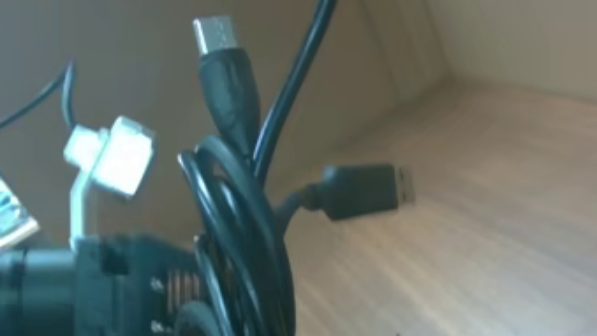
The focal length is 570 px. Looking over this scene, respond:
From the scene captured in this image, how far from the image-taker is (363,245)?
2.533ft

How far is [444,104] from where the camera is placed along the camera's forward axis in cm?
101.8

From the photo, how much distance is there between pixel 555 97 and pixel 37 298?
797 millimetres

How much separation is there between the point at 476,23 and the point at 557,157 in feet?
1.006

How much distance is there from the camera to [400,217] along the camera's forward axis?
0.791m

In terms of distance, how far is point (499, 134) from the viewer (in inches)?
33.75

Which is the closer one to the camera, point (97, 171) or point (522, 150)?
point (97, 171)

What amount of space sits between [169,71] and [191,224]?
10.71 inches

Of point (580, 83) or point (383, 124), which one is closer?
point (580, 83)

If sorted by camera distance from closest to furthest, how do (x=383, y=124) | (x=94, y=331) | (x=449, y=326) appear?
(x=94, y=331) < (x=449, y=326) < (x=383, y=124)

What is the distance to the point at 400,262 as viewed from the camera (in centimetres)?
70.8

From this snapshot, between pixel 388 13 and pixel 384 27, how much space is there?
25mm

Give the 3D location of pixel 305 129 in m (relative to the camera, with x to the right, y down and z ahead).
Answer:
(0.011, -0.068, 1.037)

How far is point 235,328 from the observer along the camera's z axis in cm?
8.8

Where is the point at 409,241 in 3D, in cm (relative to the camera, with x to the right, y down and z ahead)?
(14.1, 9.6, 73.6)

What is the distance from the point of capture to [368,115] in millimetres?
1068

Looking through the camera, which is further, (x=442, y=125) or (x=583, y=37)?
(x=442, y=125)

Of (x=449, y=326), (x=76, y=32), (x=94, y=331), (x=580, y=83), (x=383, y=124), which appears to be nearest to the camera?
(x=94, y=331)

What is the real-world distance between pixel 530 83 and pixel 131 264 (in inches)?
31.07

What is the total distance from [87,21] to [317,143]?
44.1cm

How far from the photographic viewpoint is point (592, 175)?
0.688 m

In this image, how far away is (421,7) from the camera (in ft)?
3.439

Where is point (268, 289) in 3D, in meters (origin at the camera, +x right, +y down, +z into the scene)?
(-0.005, 0.020, 0.092)
